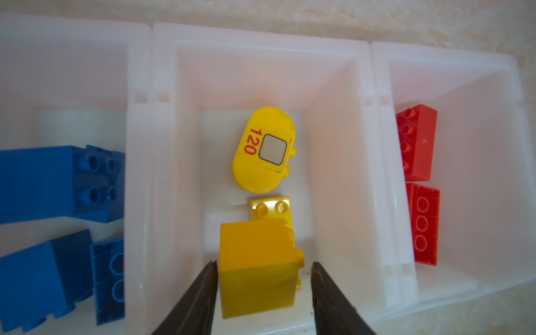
Check whether the small yellow brick at (x=271, y=208) sits less than 4 centimetres away from the jaw tips. Yes or no?
Answer:
no
